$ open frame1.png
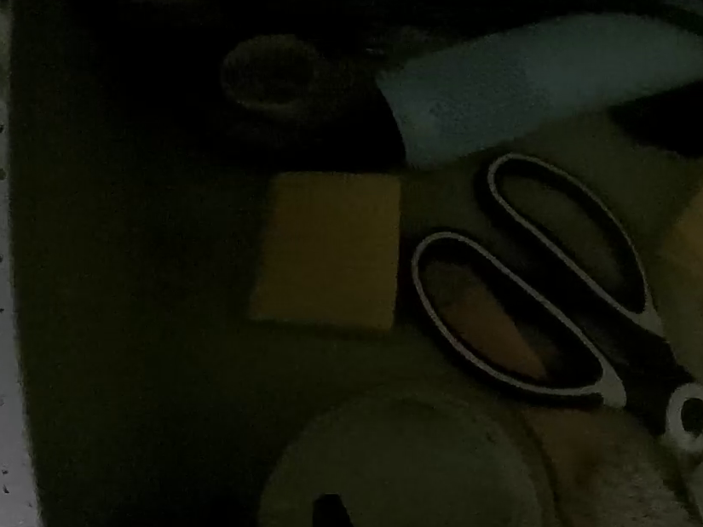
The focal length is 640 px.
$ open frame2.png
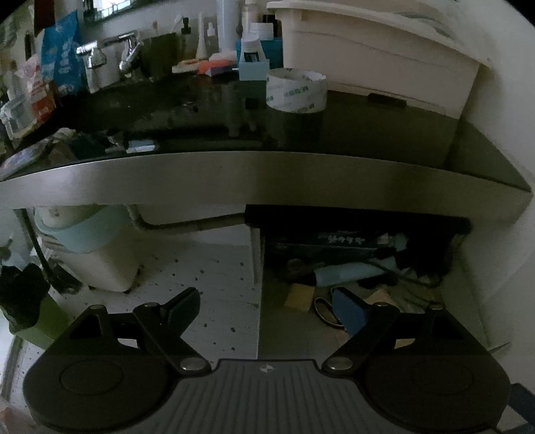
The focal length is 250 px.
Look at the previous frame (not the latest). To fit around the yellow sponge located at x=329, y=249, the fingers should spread 4.3 centimeters.
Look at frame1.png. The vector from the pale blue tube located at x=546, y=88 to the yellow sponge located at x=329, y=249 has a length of 9.2 centimeters.
